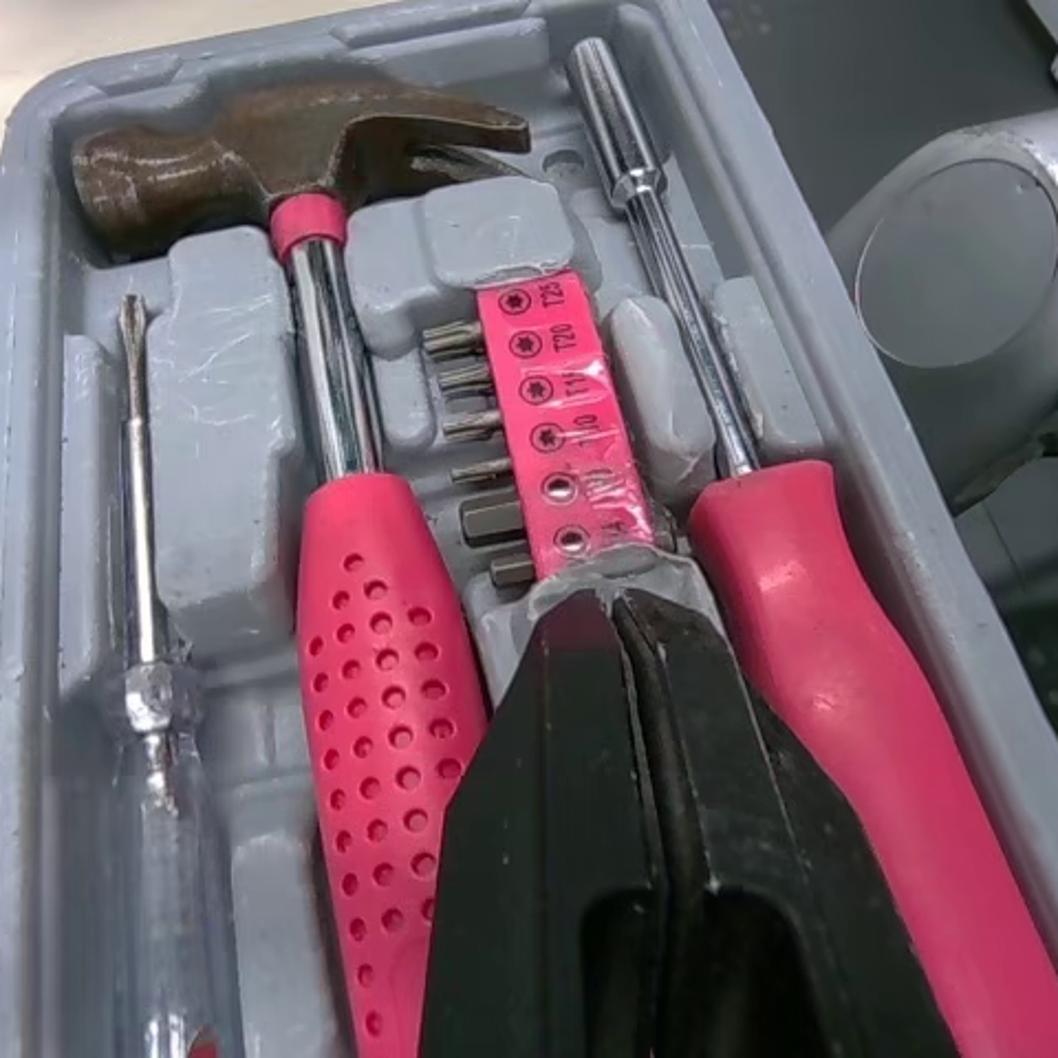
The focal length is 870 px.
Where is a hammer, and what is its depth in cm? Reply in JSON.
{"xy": [294, 155], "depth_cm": 13.5}
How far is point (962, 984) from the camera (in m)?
0.079
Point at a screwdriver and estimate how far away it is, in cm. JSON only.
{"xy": [818, 644], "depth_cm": 9.4}
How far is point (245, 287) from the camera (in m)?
0.123
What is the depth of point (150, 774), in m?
0.100
